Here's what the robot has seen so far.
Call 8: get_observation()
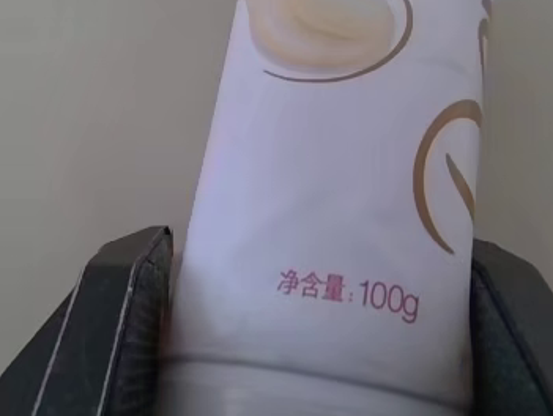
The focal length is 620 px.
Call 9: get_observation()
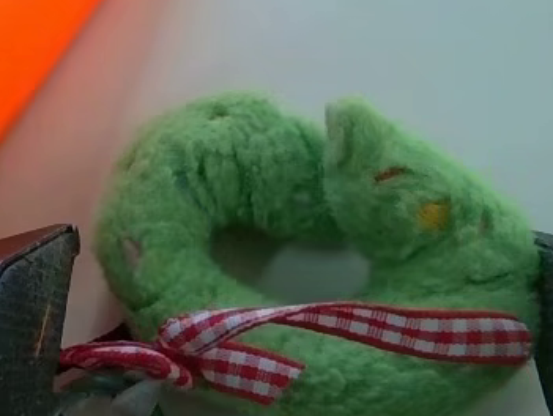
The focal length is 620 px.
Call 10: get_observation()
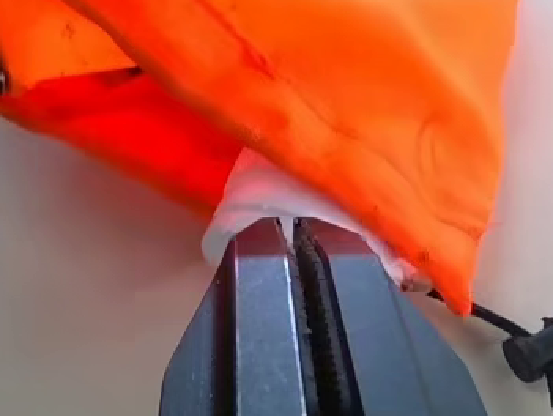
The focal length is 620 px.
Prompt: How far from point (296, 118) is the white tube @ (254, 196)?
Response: 15 mm

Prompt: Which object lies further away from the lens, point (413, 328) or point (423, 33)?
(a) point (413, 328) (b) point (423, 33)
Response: (b) point (423, 33)

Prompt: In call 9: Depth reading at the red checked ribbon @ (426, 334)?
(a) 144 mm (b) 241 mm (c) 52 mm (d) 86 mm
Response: (d) 86 mm

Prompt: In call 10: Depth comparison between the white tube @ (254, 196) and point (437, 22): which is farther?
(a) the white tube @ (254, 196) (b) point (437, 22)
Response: (b) point (437, 22)

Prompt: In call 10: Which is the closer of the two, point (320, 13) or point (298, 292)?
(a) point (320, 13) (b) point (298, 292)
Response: (b) point (298, 292)

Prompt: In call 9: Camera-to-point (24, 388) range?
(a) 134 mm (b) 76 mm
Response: (b) 76 mm

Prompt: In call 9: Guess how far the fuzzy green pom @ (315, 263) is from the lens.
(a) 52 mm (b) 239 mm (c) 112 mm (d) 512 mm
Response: (c) 112 mm

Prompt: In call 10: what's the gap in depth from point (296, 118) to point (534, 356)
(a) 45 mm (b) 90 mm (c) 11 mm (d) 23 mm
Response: (d) 23 mm

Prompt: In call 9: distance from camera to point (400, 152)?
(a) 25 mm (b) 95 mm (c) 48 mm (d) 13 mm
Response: (b) 95 mm

